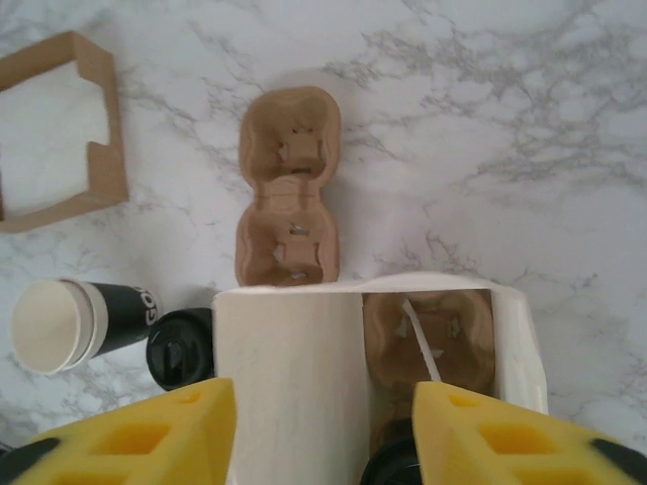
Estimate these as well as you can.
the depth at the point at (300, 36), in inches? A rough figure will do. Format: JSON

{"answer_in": 18}

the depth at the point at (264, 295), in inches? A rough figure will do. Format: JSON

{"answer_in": 7}

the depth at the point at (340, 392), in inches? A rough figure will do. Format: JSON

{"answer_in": 11}

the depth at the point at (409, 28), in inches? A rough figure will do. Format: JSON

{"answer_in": 16}

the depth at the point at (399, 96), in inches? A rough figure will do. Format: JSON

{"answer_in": 16}

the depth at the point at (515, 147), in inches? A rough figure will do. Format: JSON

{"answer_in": 15}

